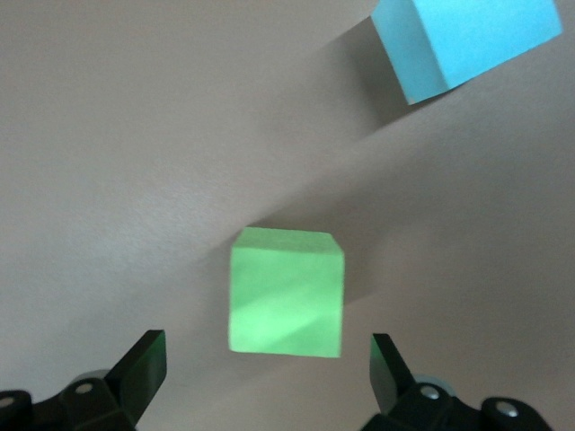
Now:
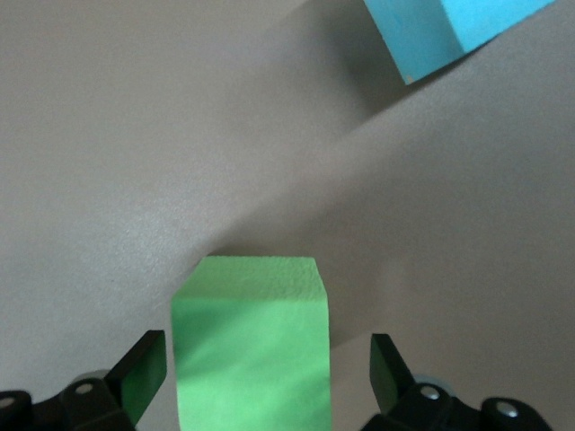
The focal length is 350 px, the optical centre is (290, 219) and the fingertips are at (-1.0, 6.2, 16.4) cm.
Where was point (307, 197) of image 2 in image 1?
[327, 186]
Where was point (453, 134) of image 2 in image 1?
[442, 144]
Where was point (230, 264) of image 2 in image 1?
[266, 232]
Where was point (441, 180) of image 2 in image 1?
[432, 179]
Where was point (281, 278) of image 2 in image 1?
[308, 243]
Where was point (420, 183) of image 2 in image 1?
[415, 180]
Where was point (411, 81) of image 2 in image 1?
[413, 102]
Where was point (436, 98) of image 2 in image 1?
[431, 116]
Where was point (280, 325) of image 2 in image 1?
[309, 271]
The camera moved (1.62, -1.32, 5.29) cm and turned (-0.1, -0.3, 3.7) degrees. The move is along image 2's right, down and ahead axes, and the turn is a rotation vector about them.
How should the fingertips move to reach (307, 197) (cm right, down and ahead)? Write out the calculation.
Match in image 1: (327, 186)
Lens distortion: small
Corrected for the turn = (327, 186) rotated by (0.1, 0.3, -3.7) degrees = (327, 183)
Shift in x = 327 - 307 = 20 px
Pixels from centre = 327 - 290 = 37 px
Depth = (focal length * move right - pixels from centre * move ahead) / shift = (350 * 1.62 - 37 * 5.29) / 20 = (567 - 195.73) / 20 = 371.27 / 20 = 18.6 cm
Right of the camera = (x - centre x) * depth / focal length = (307 - 290) * 18.6 / 350 = 0.9 cm
Down from the camera = (y - centre y) * depth / focal length = (197 - 219) * 18.6 / 350 = -1.2 cm
Offset = (right, down, depth) - fingertips = (0.9, -1.2, 18.6) - (-1.0, 6.2, 16.4) = (1.9, -7.4, 2.2) cm
Would the fingertips close on that exact spot? no
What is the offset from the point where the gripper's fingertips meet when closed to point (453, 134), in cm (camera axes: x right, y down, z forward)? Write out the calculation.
Match in image 1: (442, 144)
Lens distortion: small, but the parallax is too slight for a reliable depth
Depth by eye: about 17.7 cm
Right of the camera = (x - centre x) * depth / focal length = (453 - 290) * 17.7 / 350 = 8.2 cm
Down from the camera = (y - centre y) * depth / focal length = (134 - 219) * 17.7 / 350 = -4.3 cm
Offset = (right, down, depth) - fingertips = (8.2, -4.3, 17.7) - (-1.0, 6.2, 16.4) = (9.2, -10.5, 1.3) cm
Would the fingertips close on that exact spot? no
